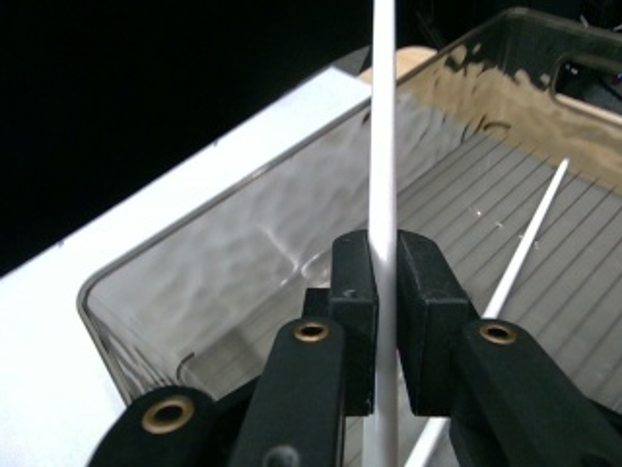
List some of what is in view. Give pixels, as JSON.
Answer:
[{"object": "thin white plastic stick", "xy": [383, 137]}]

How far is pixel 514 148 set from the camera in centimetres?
26.3

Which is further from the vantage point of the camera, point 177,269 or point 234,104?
point 234,104

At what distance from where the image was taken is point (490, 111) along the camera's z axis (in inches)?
10.87

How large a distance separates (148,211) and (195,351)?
0.12 m

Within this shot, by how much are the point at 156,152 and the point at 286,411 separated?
36.1cm

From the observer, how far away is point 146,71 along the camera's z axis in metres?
0.36

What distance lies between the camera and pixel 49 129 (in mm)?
321

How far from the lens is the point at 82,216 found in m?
0.34

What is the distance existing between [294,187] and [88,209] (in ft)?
0.72

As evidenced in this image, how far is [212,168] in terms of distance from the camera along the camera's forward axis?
1.009ft

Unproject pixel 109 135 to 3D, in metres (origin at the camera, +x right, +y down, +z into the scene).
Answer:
(-0.160, -0.079, 0.346)

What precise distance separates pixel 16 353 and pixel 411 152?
0.25 meters

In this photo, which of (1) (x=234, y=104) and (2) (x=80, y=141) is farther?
(1) (x=234, y=104)

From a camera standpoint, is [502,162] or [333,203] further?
[502,162]

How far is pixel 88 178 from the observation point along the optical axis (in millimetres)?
340

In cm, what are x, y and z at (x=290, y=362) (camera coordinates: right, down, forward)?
(-0.3, 1.9, 6.3)

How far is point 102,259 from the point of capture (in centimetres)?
27.1
